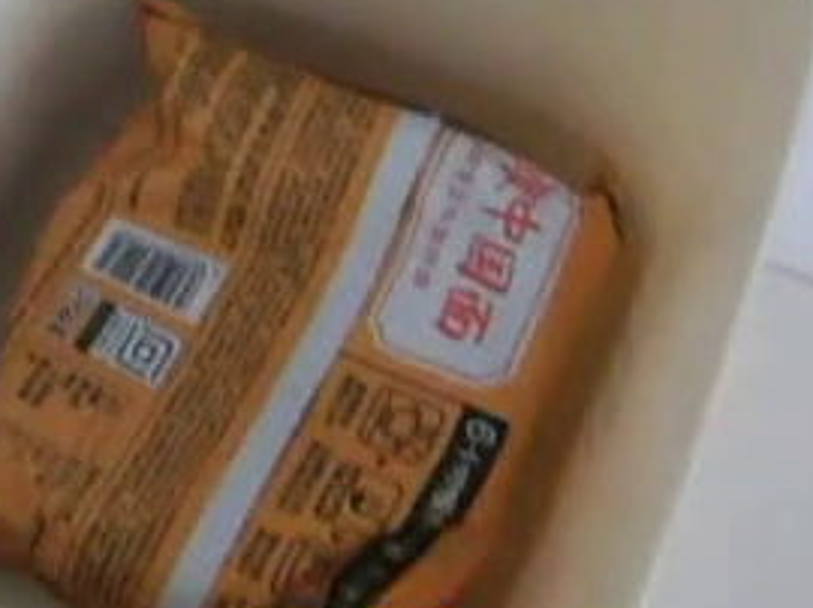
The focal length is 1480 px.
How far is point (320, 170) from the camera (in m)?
0.34
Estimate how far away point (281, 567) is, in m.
0.31
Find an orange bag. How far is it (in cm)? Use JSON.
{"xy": [302, 314], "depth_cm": 32.8}
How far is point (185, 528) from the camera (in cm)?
31.6
